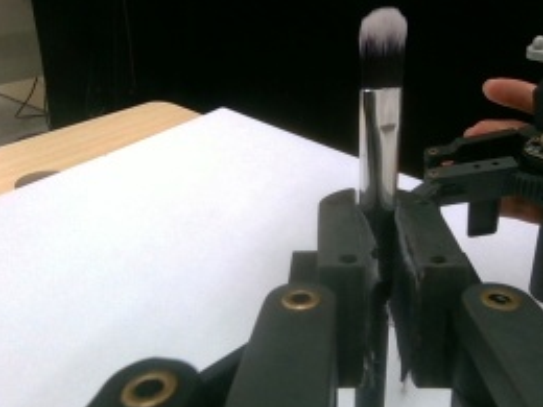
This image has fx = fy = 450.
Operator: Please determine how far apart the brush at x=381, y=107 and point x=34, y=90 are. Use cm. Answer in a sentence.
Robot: Taking depth into account, the brush at x=381, y=107 and point x=34, y=90 are 209.6 centimetres apart.
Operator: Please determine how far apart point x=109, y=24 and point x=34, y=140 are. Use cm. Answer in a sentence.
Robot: Taking depth into account, point x=109, y=24 and point x=34, y=140 are 98.9 centimetres apart.
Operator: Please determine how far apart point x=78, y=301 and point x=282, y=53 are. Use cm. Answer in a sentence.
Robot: Taking depth into account, point x=78, y=301 and point x=282, y=53 are 108.0 centimetres apart.
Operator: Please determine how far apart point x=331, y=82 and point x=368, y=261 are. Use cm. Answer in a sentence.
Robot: Taking depth into account, point x=331, y=82 and point x=368, y=261 are 119.4 centimetres apart.
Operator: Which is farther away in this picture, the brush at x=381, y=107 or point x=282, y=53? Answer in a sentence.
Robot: In this photo, of the brush at x=381, y=107 and point x=282, y=53, the more distant one is point x=282, y=53.
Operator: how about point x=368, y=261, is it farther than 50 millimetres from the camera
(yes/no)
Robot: yes
